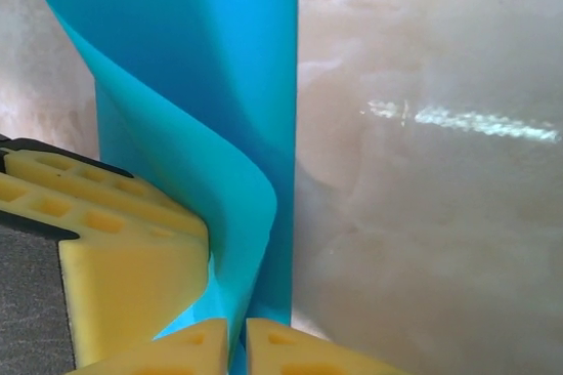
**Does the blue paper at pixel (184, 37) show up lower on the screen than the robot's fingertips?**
no

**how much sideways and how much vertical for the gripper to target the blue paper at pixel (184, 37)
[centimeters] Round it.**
1 cm to the left, then 6 cm up

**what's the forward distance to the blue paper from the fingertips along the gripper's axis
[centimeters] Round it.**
about 5 cm

